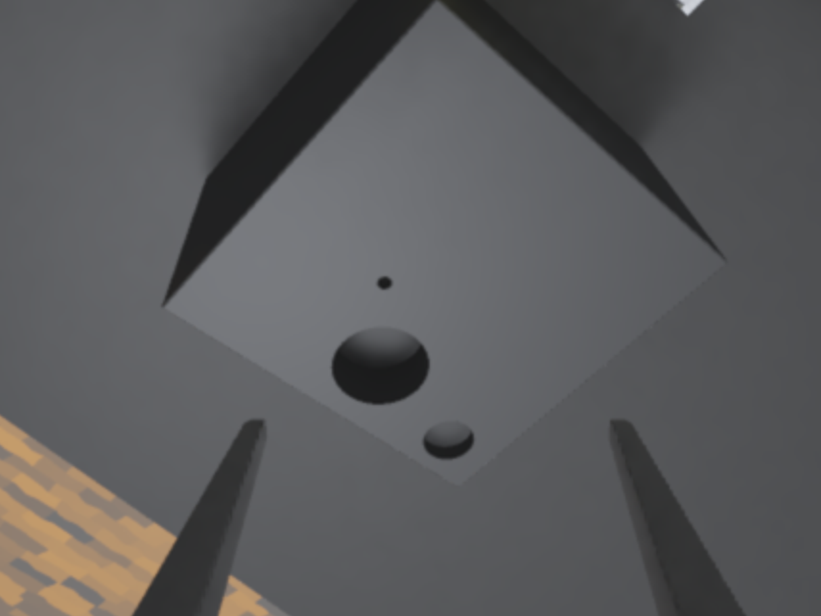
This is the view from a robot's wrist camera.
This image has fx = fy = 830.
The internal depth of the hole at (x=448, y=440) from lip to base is 0.005 meters.
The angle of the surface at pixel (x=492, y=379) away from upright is 90°.
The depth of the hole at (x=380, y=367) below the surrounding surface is 0.017 meters.
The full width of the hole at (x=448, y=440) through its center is 0.015 meters.
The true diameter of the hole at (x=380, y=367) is 0.027 meters.
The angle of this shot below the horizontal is 55°.
